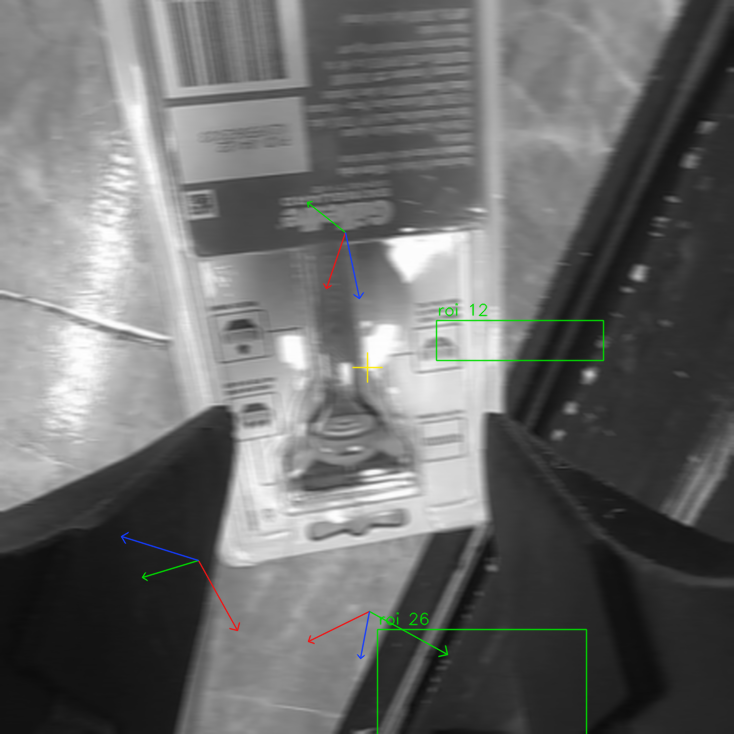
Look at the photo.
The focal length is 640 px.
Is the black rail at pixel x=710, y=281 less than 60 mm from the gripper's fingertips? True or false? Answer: False
